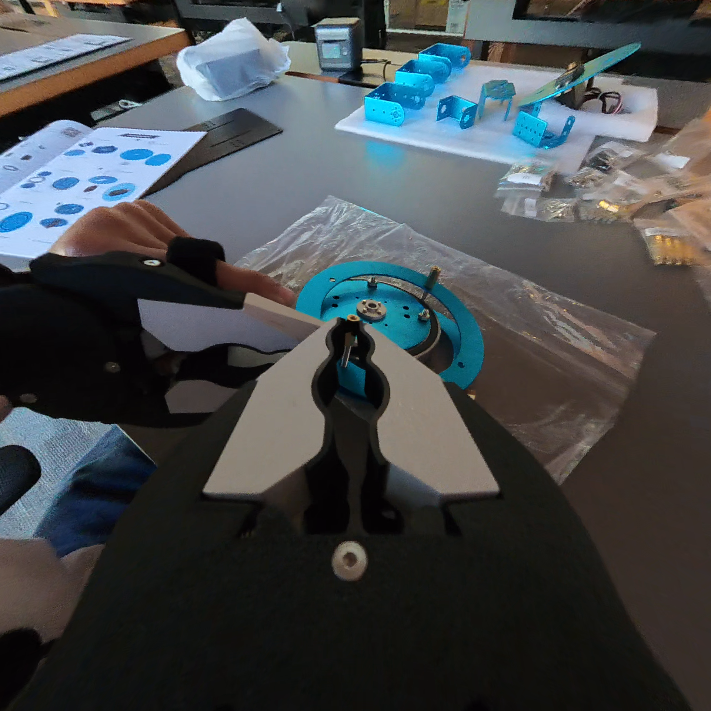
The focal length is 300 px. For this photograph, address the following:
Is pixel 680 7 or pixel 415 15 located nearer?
pixel 680 7

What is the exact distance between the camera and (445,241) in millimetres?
280

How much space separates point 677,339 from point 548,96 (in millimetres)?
327

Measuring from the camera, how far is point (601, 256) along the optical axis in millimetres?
253

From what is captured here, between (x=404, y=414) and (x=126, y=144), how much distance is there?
602 mm

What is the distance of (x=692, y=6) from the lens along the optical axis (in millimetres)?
761

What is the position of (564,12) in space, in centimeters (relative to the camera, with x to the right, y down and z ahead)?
(61.5, -100.9, 87.6)

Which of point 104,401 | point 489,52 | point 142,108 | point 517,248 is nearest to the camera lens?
point 104,401

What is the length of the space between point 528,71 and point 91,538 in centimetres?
85.8

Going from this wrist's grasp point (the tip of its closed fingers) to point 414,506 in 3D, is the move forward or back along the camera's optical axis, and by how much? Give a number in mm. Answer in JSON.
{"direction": "back", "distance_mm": 84}

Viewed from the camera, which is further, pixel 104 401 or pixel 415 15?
pixel 415 15

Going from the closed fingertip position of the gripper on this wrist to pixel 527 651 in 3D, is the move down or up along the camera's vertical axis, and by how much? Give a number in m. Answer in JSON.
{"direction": "down", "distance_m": 0.055}

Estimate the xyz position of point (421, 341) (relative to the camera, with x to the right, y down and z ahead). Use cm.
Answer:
(4.2, -0.9, 18.6)

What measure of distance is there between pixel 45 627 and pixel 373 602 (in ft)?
0.86

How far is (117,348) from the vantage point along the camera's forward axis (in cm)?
12.9

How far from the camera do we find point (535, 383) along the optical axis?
0.648 feet

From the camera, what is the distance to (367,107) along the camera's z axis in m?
0.41

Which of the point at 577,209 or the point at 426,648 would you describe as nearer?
the point at 426,648

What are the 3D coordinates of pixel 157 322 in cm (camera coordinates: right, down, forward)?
(-8.6, -1.4, 13.0)

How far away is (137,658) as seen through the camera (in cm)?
4.0

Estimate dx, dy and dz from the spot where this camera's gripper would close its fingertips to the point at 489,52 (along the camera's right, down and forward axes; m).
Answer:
(0.552, -1.235, 1.076)

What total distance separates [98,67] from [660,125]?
115.6cm

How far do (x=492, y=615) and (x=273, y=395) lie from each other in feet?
0.23

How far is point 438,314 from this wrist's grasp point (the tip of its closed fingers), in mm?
80

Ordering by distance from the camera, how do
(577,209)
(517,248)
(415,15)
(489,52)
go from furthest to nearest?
(415,15) > (489,52) > (577,209) > (517,248)

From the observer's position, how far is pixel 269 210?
1.084 ft

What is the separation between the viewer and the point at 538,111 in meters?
0.35
